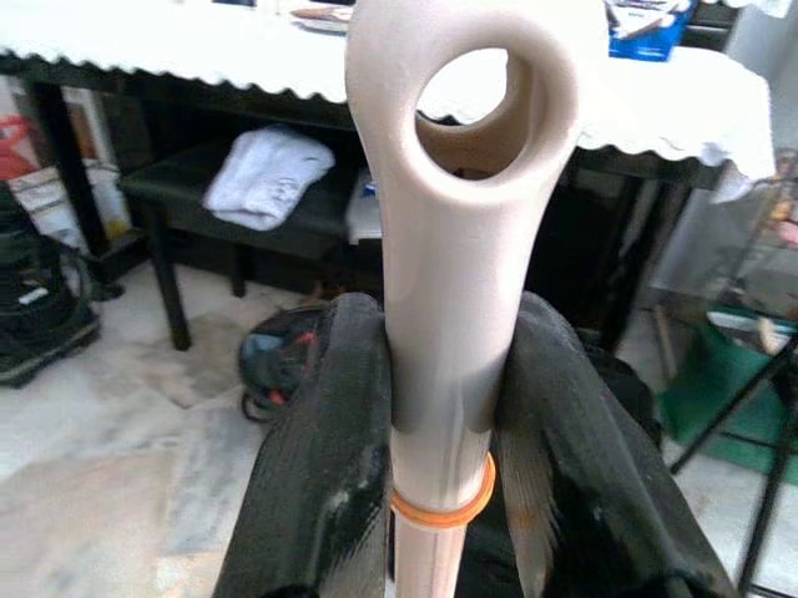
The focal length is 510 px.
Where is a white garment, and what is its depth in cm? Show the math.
Location: (272, 165)
Edge pixels: (225, 219), (300, 134)
Apparent size = sqrt((300 - 225)**2 + (219 - 134)**2) = 113 px
Physical size ~ 21.3 cm
Distance from the camera = focal length * physical size / apparent size = 510 * 21.3 / 113 = 96.1 cm
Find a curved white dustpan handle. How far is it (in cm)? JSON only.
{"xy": [458, 237], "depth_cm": 6.4}
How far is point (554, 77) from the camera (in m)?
0.058
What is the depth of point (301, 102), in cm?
84.6
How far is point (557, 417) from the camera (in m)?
0.063
